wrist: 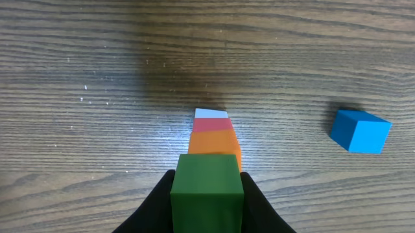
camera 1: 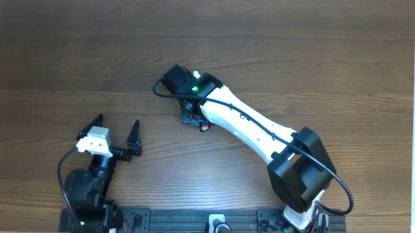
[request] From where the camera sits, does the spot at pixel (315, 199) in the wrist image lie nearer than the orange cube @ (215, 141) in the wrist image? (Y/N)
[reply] N
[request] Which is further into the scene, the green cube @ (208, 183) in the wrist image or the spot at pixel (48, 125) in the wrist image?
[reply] the spot at pixel (48, 125) in the wrist image
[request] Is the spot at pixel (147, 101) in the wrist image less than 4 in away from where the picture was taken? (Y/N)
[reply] N
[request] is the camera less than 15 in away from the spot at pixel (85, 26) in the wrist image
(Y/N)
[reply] Y
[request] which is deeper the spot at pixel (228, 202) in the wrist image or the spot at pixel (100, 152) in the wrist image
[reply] The spot at pixel (100, 152) in the wrist image is deeper.
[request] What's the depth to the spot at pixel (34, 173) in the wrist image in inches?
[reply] The depth is 7.6 in.
